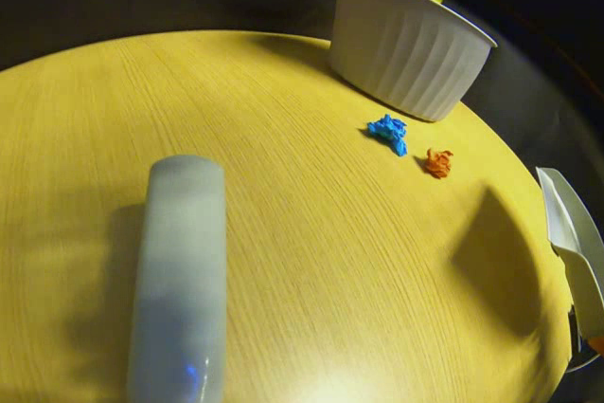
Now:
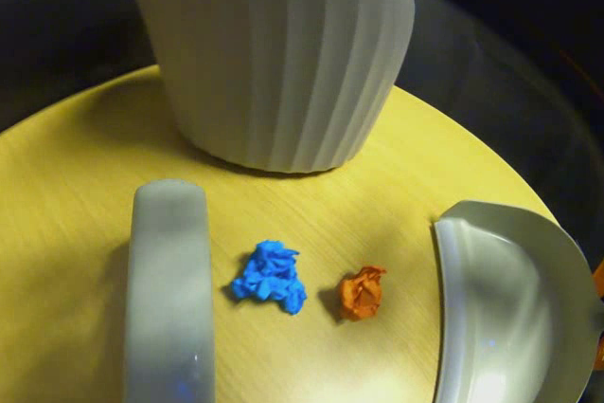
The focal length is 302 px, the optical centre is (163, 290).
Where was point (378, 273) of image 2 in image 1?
[440, 164]
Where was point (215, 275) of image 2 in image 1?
[352, 123]
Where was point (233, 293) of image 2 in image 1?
[362, 134]
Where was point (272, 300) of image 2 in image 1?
[386, 139]
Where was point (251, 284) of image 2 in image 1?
[377, 127]
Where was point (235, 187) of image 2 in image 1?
[363, 101]
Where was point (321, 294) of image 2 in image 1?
[409, 159]
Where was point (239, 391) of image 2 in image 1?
[366, 172]
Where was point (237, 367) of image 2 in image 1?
[365, 162]
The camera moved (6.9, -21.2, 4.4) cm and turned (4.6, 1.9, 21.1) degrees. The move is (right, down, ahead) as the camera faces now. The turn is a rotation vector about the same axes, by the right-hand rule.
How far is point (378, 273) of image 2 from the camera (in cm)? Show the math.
Match in image 1: (440, 164)
Lens distortion: too large to triangulate
Depth by eye: about 16.3 cm
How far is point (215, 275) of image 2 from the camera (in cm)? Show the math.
Match in image 1: (352, 123)
Lens distortion: too large to triangulate
Depth by eye: about 19.0 cm
